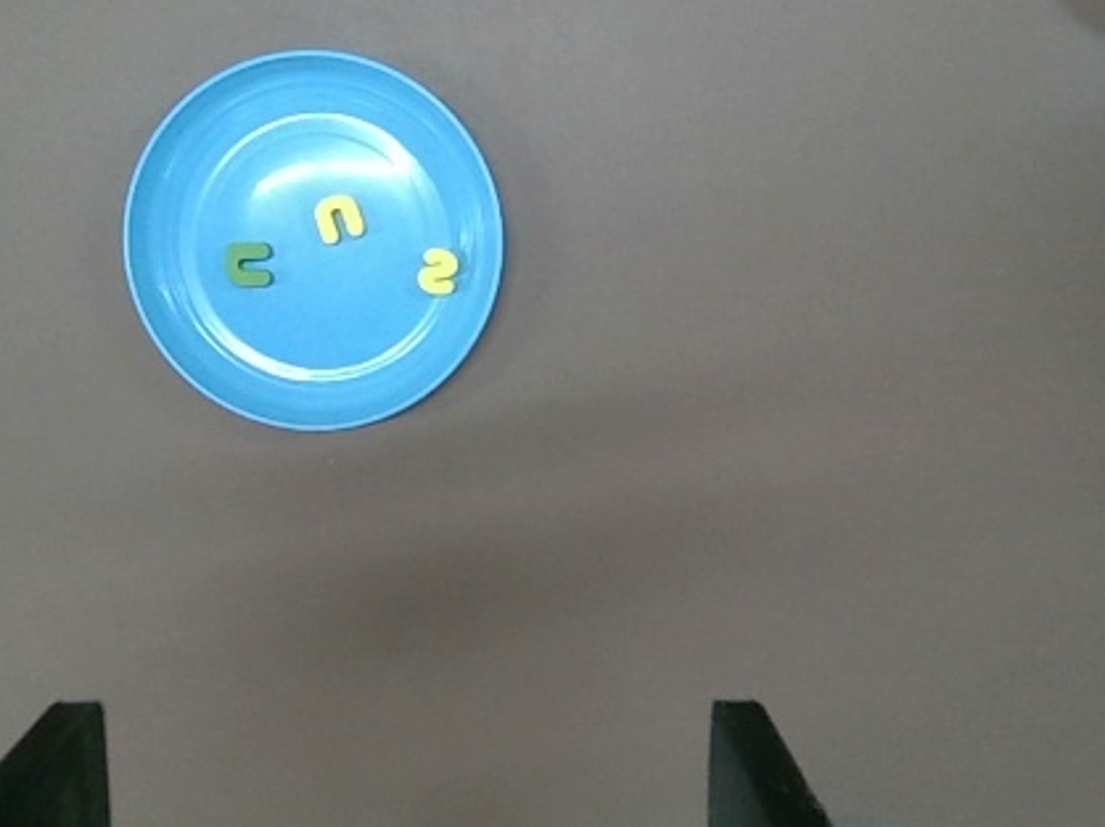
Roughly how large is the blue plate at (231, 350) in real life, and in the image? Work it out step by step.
Actual size: about 19.9 cm
Edge pixels: (147, 145), (480, 335)
Apparent size = sqrt((480 - 147)^2 + (335 - 145)^2) = 383 px
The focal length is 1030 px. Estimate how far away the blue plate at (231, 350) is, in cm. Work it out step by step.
Depth = focal length * actual size / apparent size = 1030 * 19.9 / 383 = 53.5 cm
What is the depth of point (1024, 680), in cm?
59.4
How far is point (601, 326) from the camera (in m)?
0.564
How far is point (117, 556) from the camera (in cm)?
57.4
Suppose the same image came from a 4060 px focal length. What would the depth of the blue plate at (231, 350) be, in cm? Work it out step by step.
Depth = focal length * actual size / apparent size = 4060 * 19.9 / 383 = 211.0 cm
